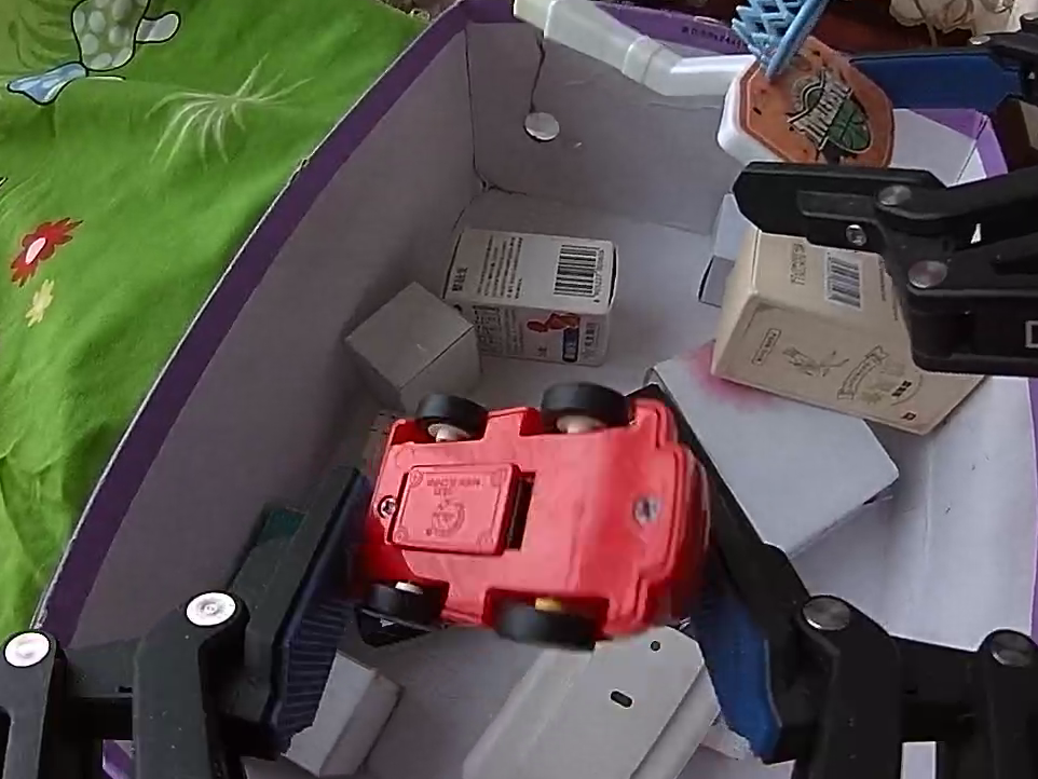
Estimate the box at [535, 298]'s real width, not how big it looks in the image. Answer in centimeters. I'd estimate 7 centimeters.
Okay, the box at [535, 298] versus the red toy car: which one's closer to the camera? It's the red toy car.
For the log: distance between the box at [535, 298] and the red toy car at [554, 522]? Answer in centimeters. Roughly 19 centimeters.
